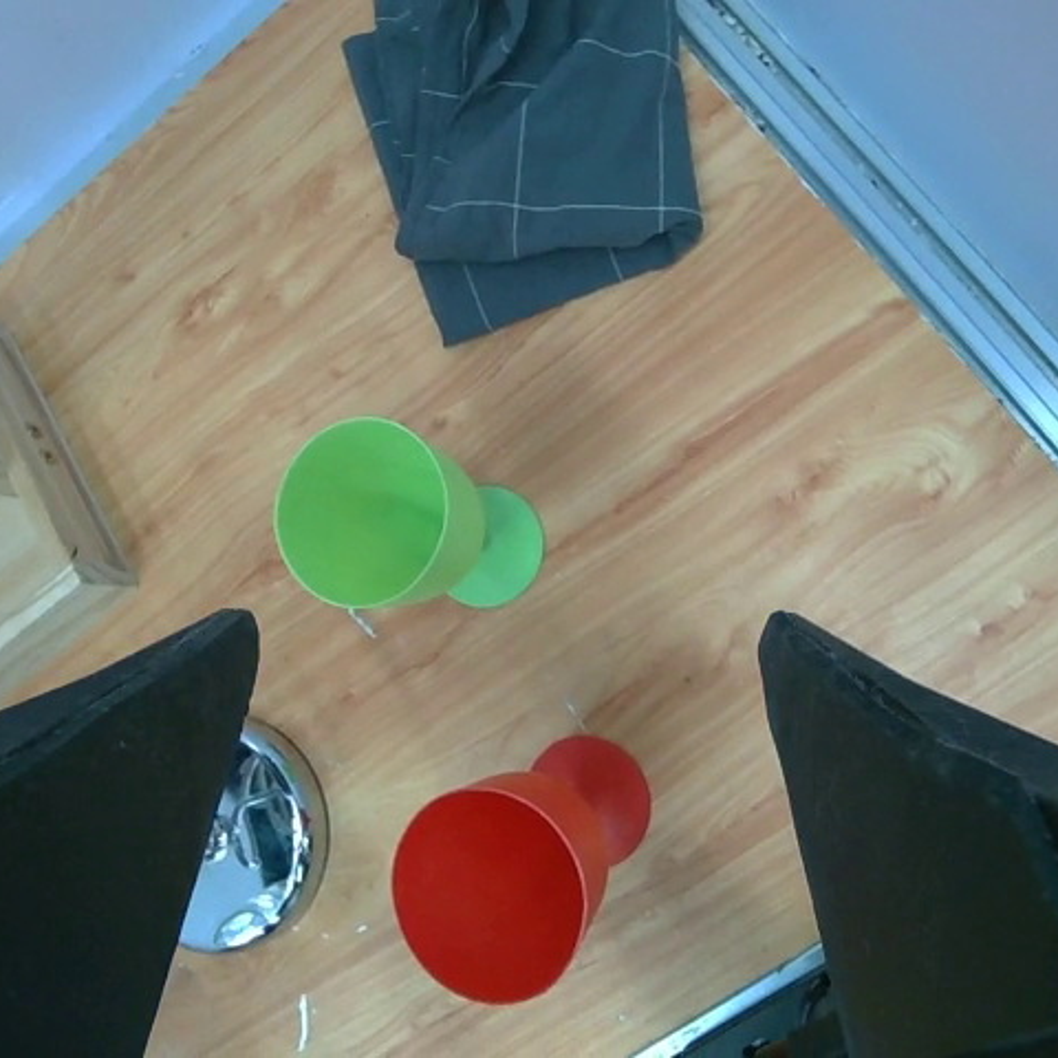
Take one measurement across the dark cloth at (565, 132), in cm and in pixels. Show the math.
True size ≈ 19.6 cm
Edges: (386, 180), (684, 101)
Apparent size = √((684 - 386)² + (180 - 101)²) = 308 px
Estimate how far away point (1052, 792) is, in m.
0.073
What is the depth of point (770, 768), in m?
0.471
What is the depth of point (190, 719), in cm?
12.3
